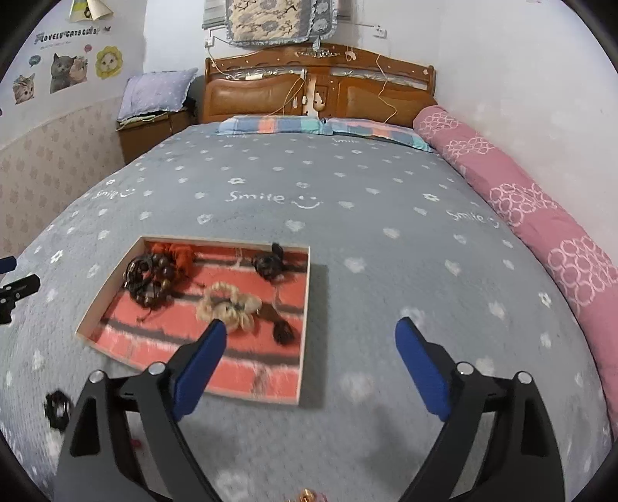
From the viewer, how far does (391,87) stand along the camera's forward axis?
4.447 ft

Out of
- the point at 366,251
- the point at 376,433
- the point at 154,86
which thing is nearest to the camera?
the point at 376,433

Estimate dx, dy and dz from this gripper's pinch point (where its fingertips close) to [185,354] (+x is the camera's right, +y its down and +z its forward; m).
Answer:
(-0.049, 0.003, -0.052)

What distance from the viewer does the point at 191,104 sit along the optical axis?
1438 millimetres

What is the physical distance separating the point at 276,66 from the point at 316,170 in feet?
4.261

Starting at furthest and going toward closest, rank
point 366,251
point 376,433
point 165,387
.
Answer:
point 366,251, point 376,433, point 165,387

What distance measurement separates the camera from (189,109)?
1435mm

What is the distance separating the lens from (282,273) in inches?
14.63

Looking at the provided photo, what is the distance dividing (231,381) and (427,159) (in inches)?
48.28

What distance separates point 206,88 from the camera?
4.570ft

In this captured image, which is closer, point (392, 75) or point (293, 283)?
point (293, 283)

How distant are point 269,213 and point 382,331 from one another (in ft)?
1.138

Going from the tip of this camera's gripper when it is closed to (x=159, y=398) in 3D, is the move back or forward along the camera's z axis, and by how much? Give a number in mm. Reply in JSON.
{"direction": "back", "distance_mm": 76}

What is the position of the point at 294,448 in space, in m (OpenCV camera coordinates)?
(-0.015, 0.197, 0.181)

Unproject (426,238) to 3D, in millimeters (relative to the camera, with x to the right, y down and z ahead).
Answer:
(255, -33, 476)

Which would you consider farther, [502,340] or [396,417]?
[502,340]

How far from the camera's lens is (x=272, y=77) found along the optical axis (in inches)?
53.93

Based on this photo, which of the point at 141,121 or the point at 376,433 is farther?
the point at 141,121

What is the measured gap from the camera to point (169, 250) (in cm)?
35.7

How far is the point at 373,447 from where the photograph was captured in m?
0.180

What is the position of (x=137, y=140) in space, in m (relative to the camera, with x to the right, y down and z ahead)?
(-1.353, -0.888, 1.352)

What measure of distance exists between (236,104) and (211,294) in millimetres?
1649

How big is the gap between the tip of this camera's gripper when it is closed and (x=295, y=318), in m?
0.187

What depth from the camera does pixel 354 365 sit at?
26.2cm

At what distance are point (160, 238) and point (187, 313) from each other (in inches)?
6.71

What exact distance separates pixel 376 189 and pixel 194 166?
0.649 m

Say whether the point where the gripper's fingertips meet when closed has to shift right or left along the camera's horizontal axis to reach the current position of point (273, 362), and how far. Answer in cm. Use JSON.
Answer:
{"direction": "left", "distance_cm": 4.3}
